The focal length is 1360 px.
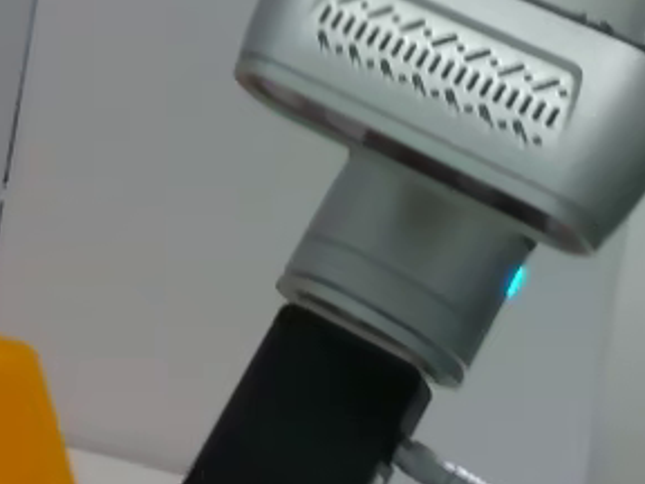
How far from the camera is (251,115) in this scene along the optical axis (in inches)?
34.03

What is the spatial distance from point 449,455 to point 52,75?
35.4 centimetres

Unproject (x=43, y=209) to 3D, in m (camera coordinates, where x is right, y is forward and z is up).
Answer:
(-0.185, 0.900, 0.021)

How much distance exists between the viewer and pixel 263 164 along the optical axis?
865 millimetres

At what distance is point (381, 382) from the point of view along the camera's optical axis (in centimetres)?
37.8

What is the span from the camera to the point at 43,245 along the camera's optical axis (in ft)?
2.96

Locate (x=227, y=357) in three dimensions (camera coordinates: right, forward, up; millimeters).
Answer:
(-61, 874, -73)

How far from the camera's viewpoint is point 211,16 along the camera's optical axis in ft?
2.85

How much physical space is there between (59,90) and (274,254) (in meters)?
0.18

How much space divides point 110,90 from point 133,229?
9.2 centimetres

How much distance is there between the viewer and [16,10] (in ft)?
2.88

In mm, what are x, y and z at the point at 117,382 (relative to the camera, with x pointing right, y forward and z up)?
(-133, 891, -91)

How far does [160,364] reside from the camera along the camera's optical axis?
88.5 centimetres

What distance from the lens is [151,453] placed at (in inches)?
34.79

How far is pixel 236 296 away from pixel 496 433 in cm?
18.2

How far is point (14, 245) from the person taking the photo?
35.64 inches

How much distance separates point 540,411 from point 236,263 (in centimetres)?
20.9

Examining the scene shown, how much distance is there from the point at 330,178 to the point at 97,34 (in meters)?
0.18
